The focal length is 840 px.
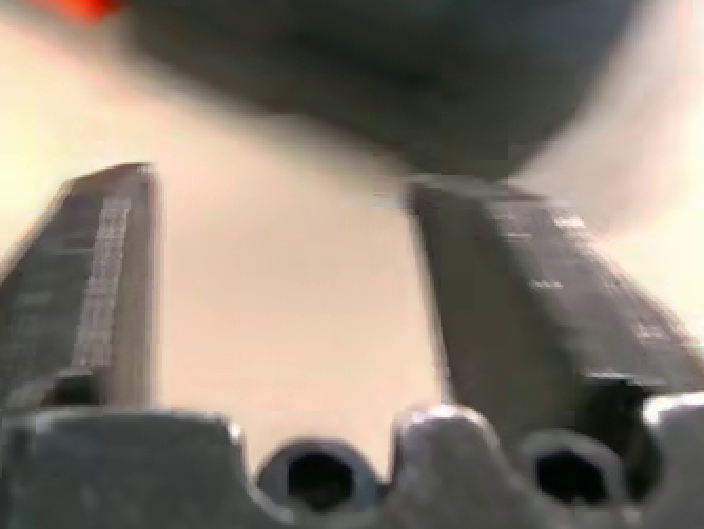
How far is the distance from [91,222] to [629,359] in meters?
0.05

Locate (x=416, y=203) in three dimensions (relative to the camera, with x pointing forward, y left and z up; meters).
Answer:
(0.115, -0.008, 0.008)

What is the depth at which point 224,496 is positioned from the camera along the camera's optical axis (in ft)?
0.18

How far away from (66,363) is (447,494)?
31mm

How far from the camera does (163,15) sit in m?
0.18

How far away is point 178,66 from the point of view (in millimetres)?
200

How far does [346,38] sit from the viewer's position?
17.1 centimetres

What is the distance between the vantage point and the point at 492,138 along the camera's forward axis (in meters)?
0.18

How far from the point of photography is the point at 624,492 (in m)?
0.06

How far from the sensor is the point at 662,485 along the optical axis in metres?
0.06

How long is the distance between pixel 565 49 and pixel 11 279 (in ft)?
0.42

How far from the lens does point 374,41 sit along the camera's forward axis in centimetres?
16.9

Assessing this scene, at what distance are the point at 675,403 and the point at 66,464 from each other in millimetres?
43

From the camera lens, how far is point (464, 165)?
193mm

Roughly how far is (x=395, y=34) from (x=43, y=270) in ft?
0.36

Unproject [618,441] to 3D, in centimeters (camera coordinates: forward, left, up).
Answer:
(7.1, -2.1, -1.4)

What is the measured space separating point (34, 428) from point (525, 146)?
0.487 ft

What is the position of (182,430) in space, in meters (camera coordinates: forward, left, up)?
(0.058, 0.012, -0.011)
